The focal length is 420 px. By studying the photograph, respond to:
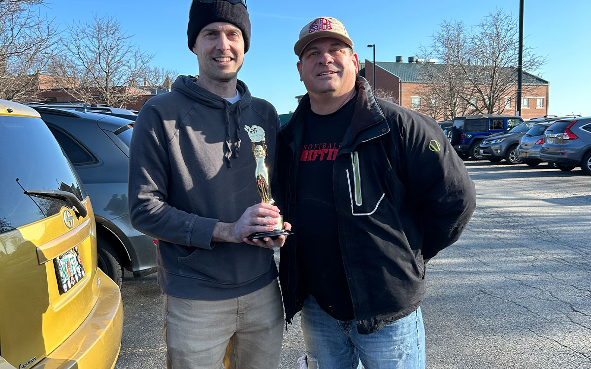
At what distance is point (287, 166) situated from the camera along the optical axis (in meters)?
2.20

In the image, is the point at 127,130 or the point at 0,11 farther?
the point at 0,11

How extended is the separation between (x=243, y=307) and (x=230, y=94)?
1048 mm

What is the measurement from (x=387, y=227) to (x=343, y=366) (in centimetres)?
78

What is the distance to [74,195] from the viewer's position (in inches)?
90.9

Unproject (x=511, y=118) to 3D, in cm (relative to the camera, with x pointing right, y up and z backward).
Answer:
(968, 296, -1894)

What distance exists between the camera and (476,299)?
157 inches

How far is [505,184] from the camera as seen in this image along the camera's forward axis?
11.4 metres

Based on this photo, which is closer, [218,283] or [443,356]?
[218,283]

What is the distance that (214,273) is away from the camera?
1924 millimetres

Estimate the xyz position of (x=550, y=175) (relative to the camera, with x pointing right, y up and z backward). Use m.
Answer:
(7.54, 0.25, -12.51)

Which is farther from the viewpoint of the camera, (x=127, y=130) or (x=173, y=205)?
(x=127, y=130)

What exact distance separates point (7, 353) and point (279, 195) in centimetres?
133

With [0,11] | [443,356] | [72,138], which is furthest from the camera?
[0,11]

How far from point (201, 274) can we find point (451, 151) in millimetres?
1275

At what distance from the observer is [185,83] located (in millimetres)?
2045

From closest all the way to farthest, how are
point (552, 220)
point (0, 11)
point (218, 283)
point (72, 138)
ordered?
point (218, 283) → point (72, 138) → point (552, 220) → point (0, 11)

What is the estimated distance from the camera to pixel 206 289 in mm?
1922

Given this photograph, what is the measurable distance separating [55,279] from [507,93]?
1233 inches

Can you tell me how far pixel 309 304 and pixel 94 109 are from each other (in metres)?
4.97

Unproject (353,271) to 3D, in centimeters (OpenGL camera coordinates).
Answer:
(26, -39, -187)

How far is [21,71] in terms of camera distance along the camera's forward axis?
37.3 feet

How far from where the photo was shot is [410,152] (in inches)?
73.7
